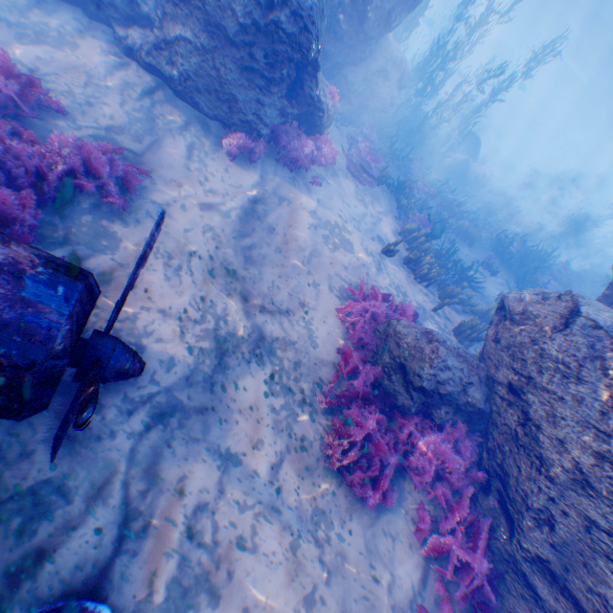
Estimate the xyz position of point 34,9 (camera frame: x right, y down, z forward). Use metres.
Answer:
(-5.97, -6.54, 6.74)

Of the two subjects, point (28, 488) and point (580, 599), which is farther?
point (580, 599)

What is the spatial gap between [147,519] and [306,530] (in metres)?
2.00

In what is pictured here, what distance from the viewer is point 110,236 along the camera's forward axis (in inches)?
193

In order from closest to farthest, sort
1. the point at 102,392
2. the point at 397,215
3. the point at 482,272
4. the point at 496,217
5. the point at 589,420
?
1. the point at 102,392
2. the point at 589,420
3. the point at 397,215
4. the point at 482,272
5. the point at 496,217

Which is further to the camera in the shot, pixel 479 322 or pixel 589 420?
pixel 479 322

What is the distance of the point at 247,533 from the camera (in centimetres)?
376

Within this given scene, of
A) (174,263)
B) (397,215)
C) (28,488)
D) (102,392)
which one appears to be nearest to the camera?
(28,488)

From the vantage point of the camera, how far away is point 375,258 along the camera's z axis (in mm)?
8625

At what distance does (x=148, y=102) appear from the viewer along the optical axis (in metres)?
6.75

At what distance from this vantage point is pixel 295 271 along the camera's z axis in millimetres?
6707

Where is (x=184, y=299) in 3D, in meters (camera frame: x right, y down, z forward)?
(-2.01, -0.12, 5.04)

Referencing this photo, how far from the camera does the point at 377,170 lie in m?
11.1

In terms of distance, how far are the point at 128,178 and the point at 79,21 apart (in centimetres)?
512

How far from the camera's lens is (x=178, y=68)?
6.25 m

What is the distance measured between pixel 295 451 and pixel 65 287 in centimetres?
360

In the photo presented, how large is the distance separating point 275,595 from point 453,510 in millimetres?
3020

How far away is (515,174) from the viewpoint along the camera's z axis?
47.4 meters

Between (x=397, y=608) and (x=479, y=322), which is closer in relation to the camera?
(x=397, y=608)

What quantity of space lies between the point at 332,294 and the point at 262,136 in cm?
419

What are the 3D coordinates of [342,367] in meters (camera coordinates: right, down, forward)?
(0.66, 1.12, 5.64)

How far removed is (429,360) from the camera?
5191 mm

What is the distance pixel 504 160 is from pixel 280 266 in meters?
65.6
